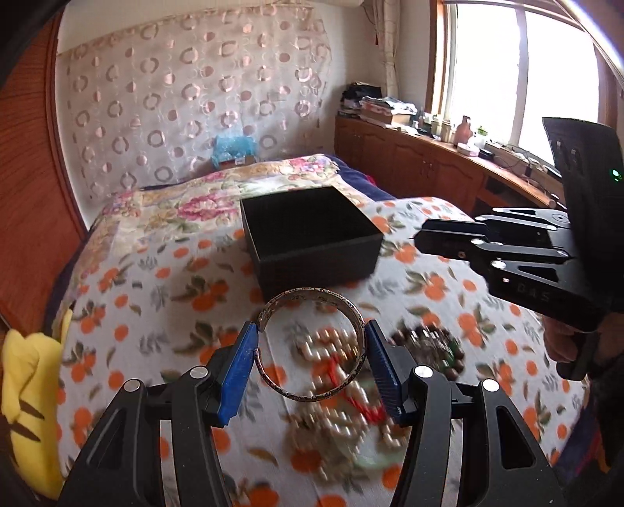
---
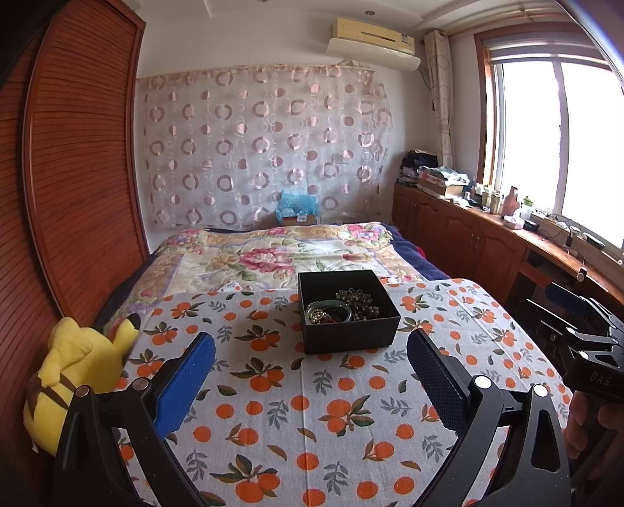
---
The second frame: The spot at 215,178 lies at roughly 188.8 centimeters from the camera.
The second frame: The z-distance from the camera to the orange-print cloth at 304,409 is 23.7 centimeters.
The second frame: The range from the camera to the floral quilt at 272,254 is 124.9 centimeters.
